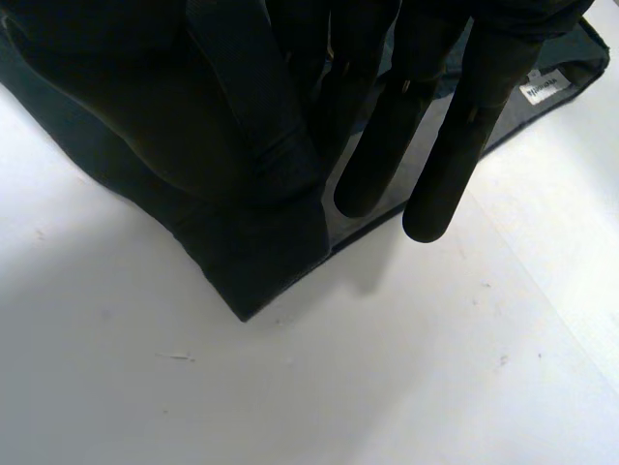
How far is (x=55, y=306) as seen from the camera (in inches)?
4.46

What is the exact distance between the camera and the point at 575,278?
0.211m

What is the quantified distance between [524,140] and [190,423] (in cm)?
25.6

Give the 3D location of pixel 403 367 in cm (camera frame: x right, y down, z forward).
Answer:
(3.8, 5.3, 14.7)

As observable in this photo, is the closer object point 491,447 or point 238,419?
point 238,419

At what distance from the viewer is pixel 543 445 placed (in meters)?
0.158

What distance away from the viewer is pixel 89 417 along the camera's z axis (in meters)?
0.108

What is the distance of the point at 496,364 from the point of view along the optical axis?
0.165 m

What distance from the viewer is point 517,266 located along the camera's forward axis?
196mm

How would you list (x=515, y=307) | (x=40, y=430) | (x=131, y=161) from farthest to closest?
1. (x=515, y=307)
2. (x=131, y=161)
3. (x=40, y=430)

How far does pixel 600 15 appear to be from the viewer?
451 millimetres

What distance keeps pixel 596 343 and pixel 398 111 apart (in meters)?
0.172

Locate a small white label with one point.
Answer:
(542, 89)

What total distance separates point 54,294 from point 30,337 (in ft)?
0.044

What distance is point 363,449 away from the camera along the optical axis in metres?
0.130

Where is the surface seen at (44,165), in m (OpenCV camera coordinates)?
(-0.088, -0.021, 0.126)

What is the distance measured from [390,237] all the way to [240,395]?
0.090 metres

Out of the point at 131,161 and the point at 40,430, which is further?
the point at 131,161
